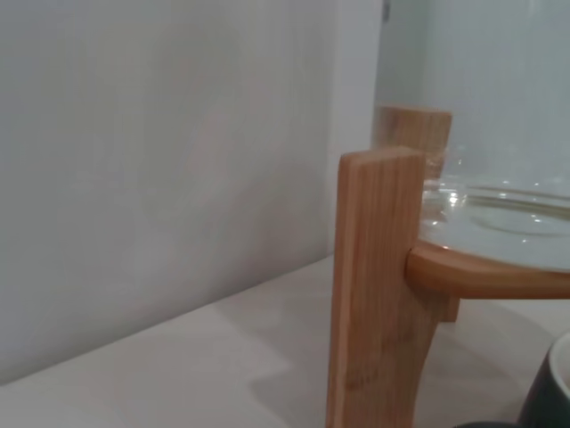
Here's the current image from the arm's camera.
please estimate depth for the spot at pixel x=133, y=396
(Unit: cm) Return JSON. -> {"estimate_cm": 29.0}
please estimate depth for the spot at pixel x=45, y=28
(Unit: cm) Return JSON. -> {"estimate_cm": 26.9}
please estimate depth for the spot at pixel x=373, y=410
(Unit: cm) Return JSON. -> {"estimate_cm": 24.4}
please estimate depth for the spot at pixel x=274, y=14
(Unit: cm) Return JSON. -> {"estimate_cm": 35.9}
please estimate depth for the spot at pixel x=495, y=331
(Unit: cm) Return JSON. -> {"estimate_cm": 36.0}
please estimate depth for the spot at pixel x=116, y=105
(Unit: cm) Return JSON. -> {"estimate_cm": 30.5}
